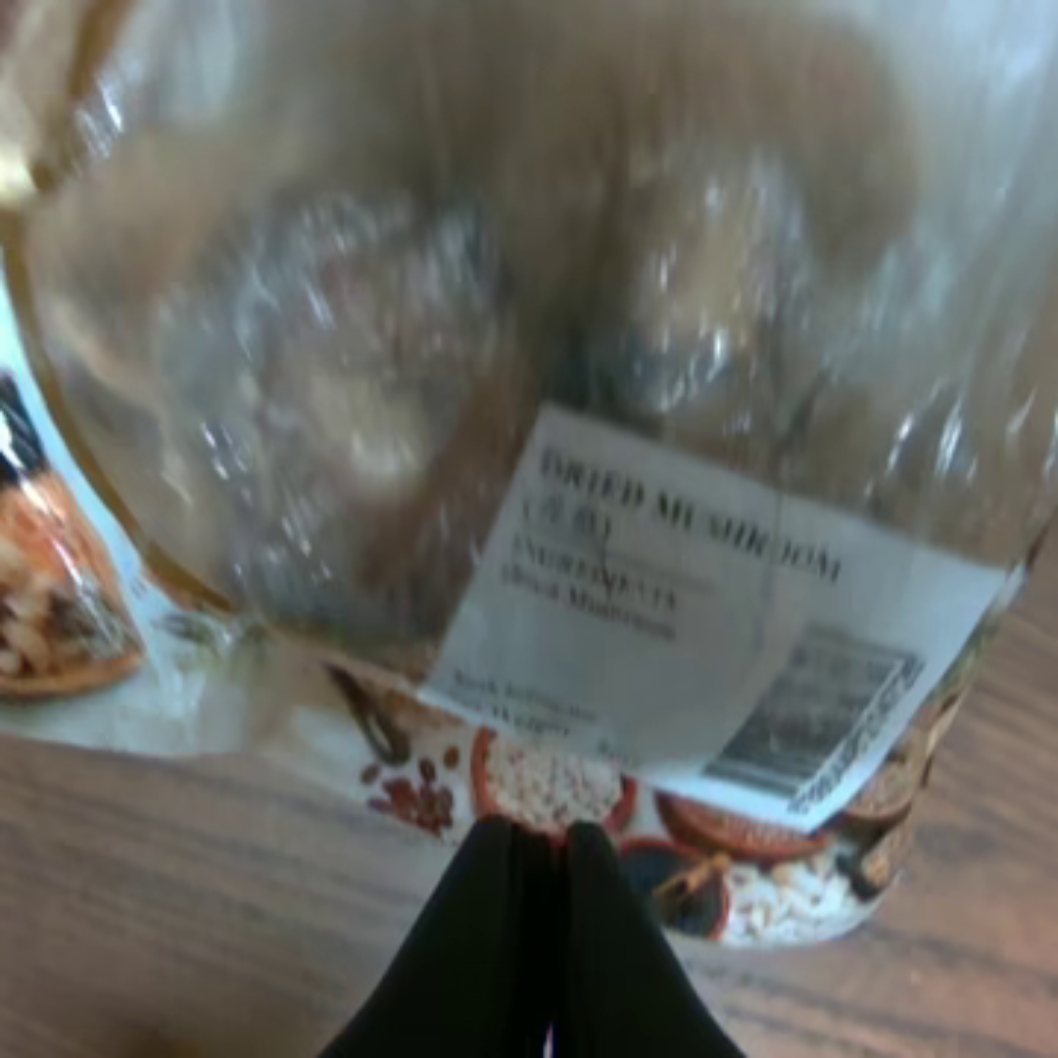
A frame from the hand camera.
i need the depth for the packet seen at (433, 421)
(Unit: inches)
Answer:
Around 3 inches
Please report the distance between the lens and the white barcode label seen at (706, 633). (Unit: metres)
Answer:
Around 0.09 metres
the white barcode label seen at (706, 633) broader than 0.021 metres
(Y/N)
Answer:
Y
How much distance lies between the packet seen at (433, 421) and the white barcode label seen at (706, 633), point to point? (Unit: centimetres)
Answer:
Around 3 centimetres
